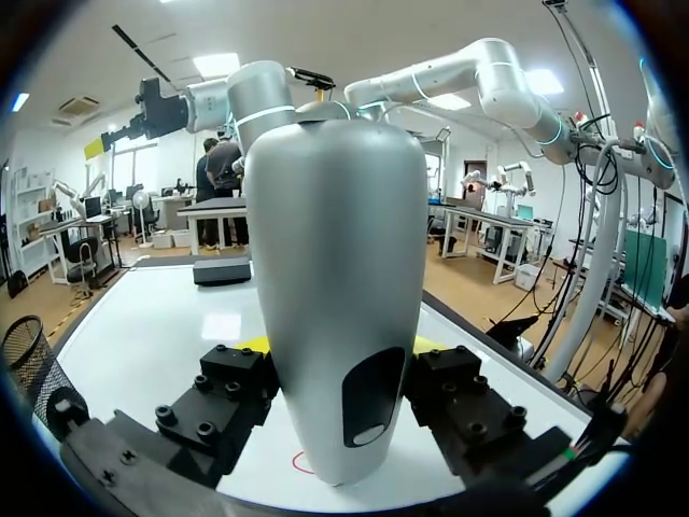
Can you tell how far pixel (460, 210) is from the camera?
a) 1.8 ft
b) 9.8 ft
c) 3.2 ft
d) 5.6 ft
b
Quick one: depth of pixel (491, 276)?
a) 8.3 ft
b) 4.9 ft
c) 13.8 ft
a
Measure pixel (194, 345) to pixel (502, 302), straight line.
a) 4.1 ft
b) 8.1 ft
b
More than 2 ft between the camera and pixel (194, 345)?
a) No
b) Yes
a
